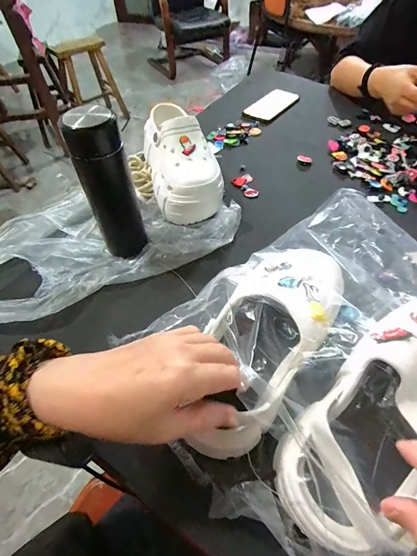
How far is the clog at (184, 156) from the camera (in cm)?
51.4
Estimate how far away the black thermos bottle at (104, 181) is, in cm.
41.1
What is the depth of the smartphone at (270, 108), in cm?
75.9
